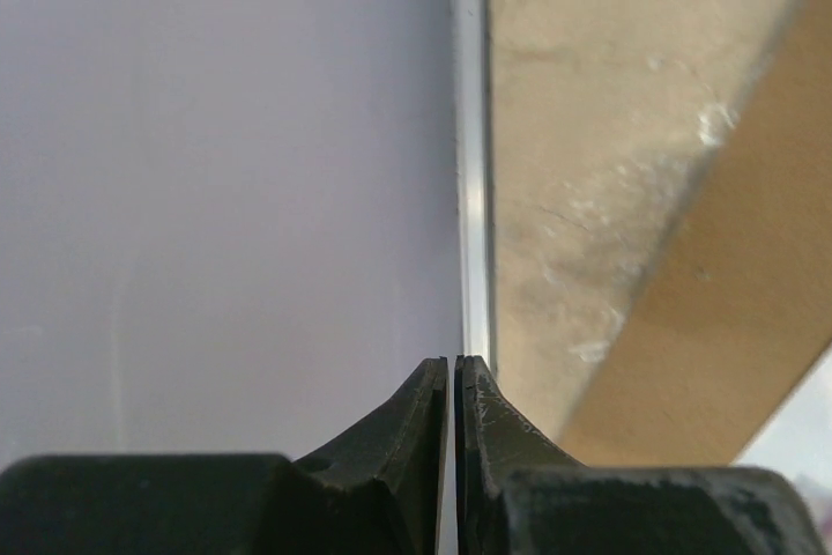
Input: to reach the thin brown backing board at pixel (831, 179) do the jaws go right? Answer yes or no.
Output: Yes.
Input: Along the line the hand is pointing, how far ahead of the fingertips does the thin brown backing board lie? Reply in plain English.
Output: 32 mm forward.
